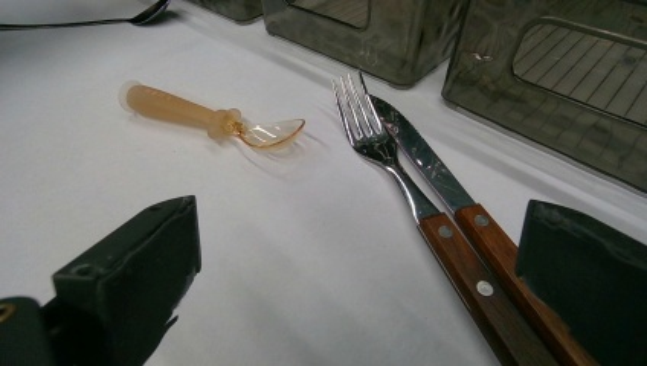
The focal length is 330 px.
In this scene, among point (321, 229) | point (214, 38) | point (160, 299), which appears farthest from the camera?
point (214, 38)

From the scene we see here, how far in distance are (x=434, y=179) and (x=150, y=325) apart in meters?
0.138

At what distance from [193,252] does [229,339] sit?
6.2 cm

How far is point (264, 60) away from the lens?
258mm

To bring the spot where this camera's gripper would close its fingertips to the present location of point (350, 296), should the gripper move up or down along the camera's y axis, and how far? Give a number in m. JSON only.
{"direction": "down", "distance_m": 0.039}

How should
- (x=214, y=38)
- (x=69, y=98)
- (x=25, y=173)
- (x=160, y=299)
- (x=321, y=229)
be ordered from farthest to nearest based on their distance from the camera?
(x=214, y=38), (x=69, y=98), (x=25, y=173), (x=321, y=229), (x=160, y=299)

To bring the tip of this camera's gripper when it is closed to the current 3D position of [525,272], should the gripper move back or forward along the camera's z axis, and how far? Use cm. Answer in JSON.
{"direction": "back", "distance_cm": 2.9}

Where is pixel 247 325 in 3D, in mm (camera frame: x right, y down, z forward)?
(-29, 54, 126)

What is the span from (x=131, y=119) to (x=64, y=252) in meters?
0.098

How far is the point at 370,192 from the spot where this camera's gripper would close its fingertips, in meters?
0.055

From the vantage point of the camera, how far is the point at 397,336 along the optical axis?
0.396 ft

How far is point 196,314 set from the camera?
0.130 meters

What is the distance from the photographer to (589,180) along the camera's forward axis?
164 millimetres

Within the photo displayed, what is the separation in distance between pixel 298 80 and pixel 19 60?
0.811 feet

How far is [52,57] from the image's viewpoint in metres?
0.283

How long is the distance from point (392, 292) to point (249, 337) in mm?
58

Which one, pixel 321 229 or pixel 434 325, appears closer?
pixel 434 325

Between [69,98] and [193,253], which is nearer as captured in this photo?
[193,253]

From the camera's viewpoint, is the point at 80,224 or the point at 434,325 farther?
the point at 80,224

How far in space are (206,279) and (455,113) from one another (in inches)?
6.59

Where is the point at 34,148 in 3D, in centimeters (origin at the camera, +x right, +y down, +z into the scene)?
(-17.8, -2.1, 20.2)

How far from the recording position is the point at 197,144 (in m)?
0.197

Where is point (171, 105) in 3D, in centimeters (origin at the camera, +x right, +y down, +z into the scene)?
(-9.3, -4.7, 20.2)

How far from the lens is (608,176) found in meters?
0.164

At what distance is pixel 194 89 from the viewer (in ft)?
0.779

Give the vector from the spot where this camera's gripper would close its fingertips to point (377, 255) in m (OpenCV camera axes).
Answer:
(0.015, 0.025, 0.030)

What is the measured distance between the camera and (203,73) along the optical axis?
251 millimetres
